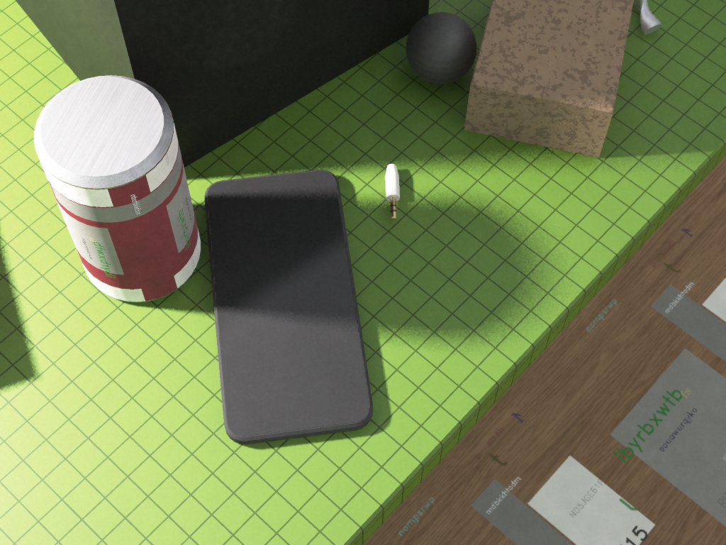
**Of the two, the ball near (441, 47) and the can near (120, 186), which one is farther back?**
The ball.

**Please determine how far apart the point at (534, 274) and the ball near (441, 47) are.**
About 15 centimetres.

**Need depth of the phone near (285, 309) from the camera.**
About 63 centimetres.

